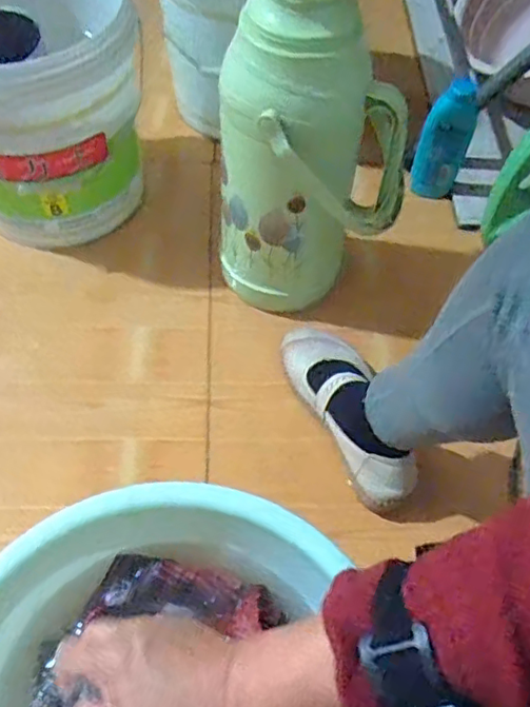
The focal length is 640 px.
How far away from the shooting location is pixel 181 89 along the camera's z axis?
0.959 meters

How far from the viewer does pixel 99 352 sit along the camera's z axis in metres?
0.773

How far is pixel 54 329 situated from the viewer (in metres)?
0.793

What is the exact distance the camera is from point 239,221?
0.720 metres

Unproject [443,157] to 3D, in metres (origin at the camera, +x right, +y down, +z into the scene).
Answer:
(0.242, -0.265, 0.895)

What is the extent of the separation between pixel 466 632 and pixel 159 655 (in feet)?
0.547

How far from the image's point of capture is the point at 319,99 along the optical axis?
1.907 ft

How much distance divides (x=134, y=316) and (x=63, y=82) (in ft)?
0.878

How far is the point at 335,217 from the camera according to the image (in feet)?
2.160

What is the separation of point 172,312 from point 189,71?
0.354 m

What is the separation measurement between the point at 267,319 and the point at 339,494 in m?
0.246

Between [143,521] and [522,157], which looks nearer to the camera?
[143,521]

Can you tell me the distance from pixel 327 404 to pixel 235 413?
0.377ft

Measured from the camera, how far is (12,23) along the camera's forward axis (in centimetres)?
70.3

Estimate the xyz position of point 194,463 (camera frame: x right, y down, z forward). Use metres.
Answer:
(-0.078, 0.121, 0.696)

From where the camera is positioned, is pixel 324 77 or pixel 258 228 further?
pixel 258 228

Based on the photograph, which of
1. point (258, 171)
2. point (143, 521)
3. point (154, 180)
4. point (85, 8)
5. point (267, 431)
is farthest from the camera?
point (154, 180)

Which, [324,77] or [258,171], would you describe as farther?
[258,171]

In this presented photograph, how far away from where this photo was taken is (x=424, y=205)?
92.9cm

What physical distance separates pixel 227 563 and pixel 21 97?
509mm

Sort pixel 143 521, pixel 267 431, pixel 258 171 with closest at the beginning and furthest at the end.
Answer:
pixel 143 521 < pixel 258 171 < pixel 267 431

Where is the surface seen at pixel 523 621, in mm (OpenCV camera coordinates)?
(111, 115, 269)

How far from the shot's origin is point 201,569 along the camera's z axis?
576 mm
